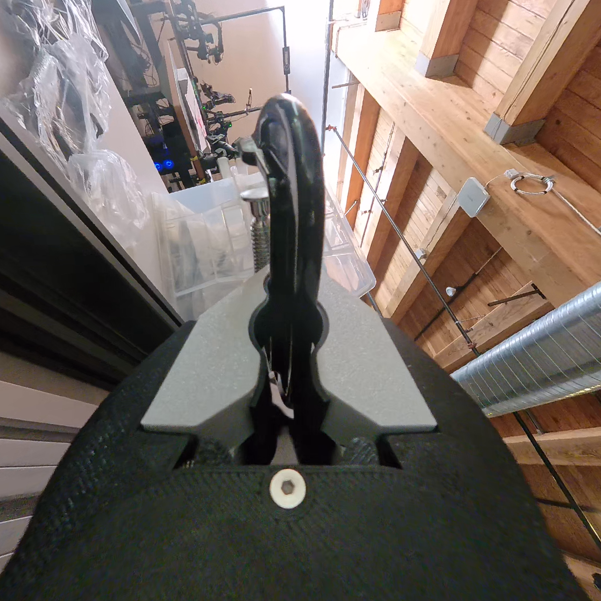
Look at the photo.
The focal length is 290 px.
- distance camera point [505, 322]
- 9.8 ft
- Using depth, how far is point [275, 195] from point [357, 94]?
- 17.3 ft
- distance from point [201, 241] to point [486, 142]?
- 9.6 ft
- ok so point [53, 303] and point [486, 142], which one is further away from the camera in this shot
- point [486, 142]
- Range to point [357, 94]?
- 14.1 ft
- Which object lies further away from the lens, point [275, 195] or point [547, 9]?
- point [547, 9]
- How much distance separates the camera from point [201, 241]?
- 1.8 ft
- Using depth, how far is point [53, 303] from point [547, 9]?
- 11.5 ft
